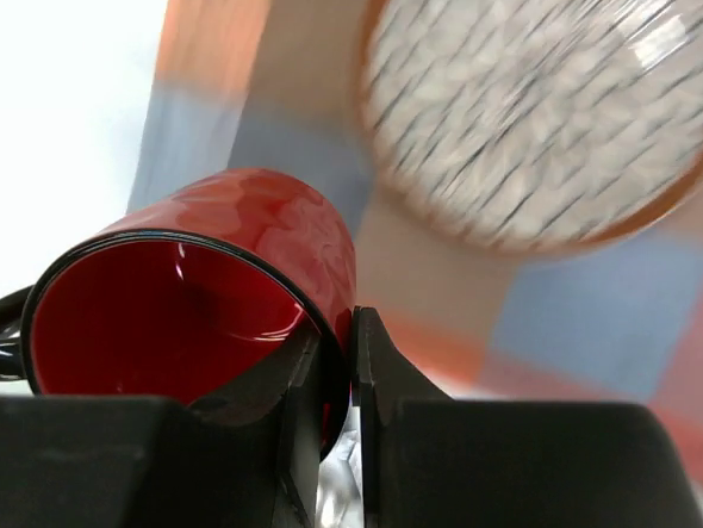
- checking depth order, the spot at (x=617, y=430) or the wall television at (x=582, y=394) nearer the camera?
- Not in the image.
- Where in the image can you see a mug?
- (x=198, y=298)
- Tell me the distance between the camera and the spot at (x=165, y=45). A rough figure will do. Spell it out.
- Thirty-two centimetres.
